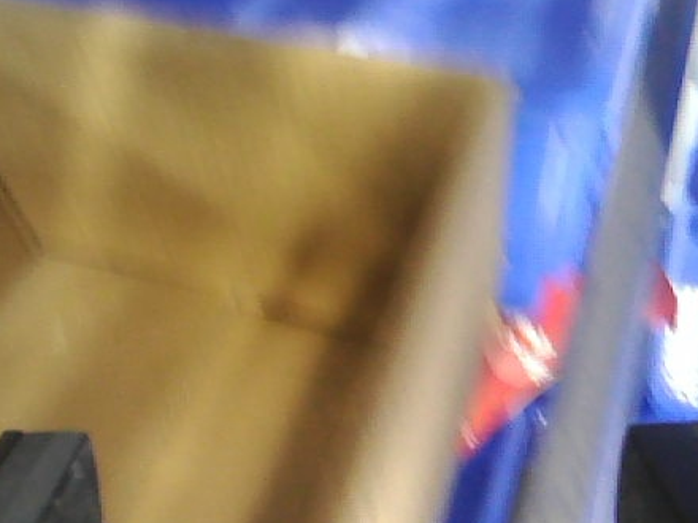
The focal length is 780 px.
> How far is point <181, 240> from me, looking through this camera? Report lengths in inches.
Somewhere near 18.2 in.
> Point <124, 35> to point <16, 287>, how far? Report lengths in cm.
It comes to 21.1 cm.
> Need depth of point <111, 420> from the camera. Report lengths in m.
Looks like 0.441 m.
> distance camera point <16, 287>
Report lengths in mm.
Somewhere near 495 mm.
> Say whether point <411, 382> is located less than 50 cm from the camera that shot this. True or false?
True
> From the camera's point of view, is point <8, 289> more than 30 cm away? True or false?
True
